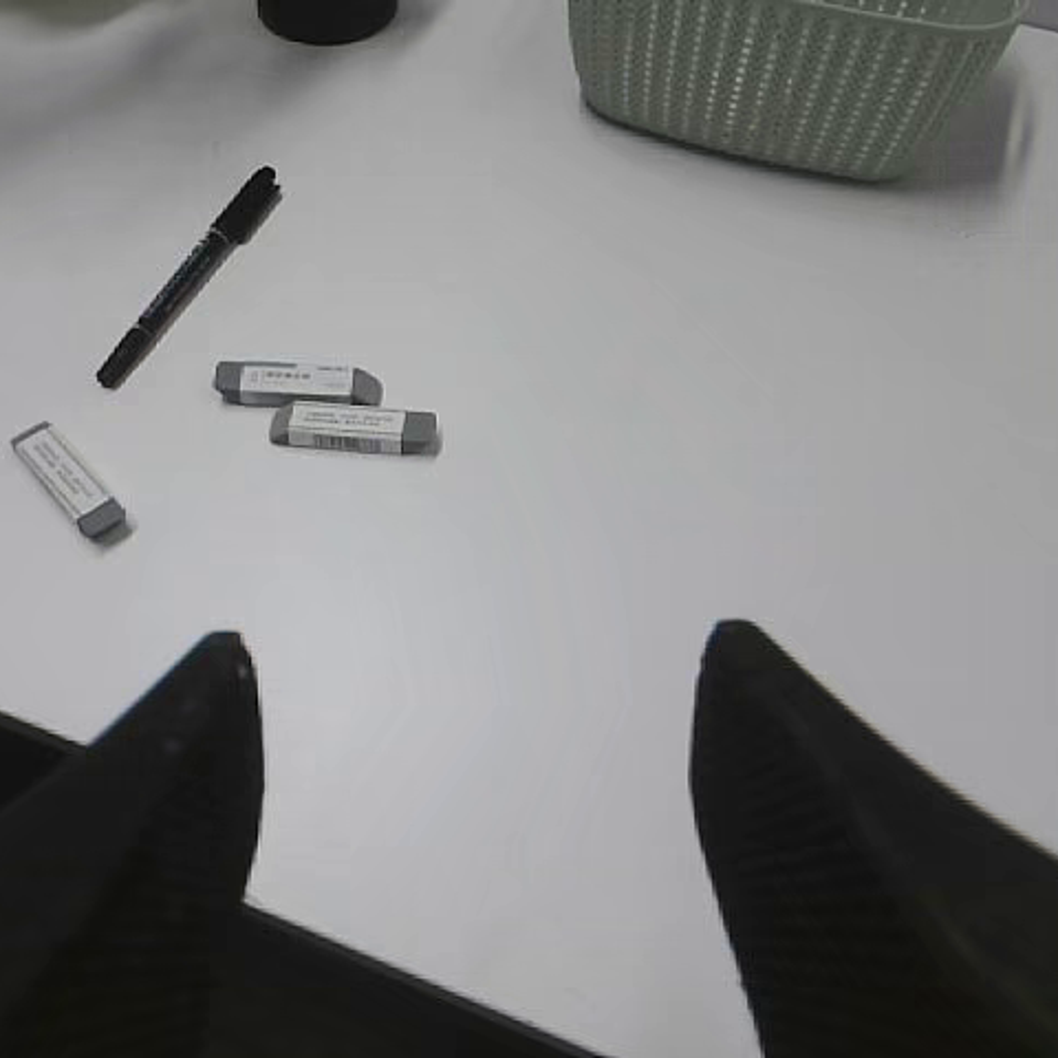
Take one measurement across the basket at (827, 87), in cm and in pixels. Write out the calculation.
Physical size ≈ 17.2 cm
Edges: (583, 90), (973, 90)
Size in the image = 973 - 583 = 390 px
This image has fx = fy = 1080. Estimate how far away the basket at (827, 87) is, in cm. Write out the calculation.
Distance = focal length · physical size / size in the image = 1080 · 17.2 / 390 = 47.6 cm
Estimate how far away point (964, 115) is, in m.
0.544
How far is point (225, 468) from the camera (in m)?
0.408
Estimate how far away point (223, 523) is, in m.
0.394
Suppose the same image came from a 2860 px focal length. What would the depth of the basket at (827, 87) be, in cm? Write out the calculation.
Distance = focal length · physical size / size in the image = 2860 · 17.2 / 390 = 126.1 cm
